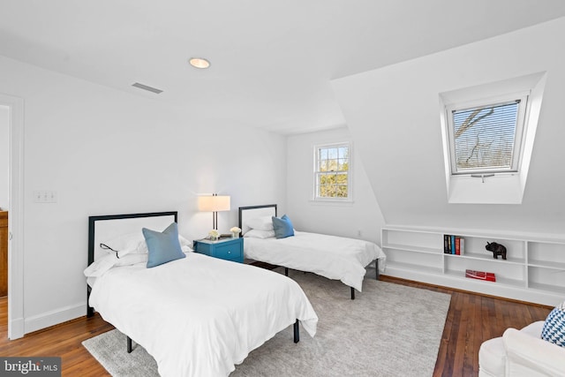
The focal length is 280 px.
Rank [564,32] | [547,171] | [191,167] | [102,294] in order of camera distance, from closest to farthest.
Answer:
[564,32] → [102,294] → [547,171] → [191,167]

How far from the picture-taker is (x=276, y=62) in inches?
96.3

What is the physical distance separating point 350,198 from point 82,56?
4098 mm

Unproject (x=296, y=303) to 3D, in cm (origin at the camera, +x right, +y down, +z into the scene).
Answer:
(11, 95, 230)

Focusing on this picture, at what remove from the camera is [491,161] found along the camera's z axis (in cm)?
342

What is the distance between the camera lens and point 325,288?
373cm

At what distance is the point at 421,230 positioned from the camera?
13.5 ft

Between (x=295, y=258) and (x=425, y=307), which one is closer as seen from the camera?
(x=425, y=307)

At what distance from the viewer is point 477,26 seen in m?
1.95

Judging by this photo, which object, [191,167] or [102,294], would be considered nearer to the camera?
[102,294]

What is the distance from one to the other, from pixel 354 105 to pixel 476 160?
178 cm

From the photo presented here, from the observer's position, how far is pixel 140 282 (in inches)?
89.4

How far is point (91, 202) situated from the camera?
9.66 feet

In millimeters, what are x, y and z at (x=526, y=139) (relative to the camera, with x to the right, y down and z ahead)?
(2545, -506, 2893)

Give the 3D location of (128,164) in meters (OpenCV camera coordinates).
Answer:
(-1.80, -0.28, 3.25)

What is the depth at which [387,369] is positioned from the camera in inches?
81.4

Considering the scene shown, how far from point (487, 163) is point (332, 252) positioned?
7.30ft

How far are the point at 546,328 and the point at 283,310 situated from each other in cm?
156

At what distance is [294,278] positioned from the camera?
13.7 ft

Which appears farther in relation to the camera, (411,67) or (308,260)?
(308,260)

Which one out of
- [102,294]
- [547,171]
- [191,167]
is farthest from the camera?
[191,167]

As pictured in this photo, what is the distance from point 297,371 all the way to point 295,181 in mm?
3914

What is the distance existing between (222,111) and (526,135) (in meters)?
3.61
